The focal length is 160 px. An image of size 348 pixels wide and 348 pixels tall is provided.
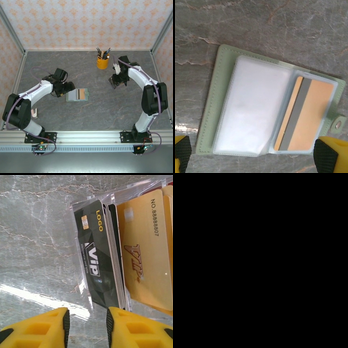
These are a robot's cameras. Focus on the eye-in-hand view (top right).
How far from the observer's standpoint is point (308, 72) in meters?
0.18

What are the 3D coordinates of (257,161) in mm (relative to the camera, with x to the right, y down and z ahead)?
(-5, 87, 181)

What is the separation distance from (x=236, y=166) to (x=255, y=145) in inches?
1.35

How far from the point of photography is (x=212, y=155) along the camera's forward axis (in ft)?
0.51

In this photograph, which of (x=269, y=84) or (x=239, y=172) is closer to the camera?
(x=269, y=84)

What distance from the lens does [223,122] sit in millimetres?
148

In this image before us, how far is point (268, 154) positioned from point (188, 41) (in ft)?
0.49

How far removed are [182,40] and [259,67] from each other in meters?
0.07

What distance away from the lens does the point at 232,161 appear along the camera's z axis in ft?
0.55

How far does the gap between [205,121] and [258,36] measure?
0.306 ft

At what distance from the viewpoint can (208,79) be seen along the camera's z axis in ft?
0.44

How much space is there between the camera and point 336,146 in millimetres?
78

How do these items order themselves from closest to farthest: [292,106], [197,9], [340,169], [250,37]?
1. [340,169]
2. [197,9]
3. [250,37]
4. [292,106]

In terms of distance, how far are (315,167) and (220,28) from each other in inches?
8.85

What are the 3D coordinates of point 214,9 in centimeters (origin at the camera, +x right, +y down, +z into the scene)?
(-3.7, -6.1, 12.0)

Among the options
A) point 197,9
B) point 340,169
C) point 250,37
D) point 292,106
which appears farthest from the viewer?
point 292,106

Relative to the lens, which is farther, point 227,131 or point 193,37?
point 227,131

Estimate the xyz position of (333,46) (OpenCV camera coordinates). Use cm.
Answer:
(8.2, -4.6, 18.1)

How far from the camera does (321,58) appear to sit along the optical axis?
179mm

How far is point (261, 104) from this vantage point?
154 mm

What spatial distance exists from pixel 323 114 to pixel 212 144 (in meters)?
0.13

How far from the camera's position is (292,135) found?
0.18 metres
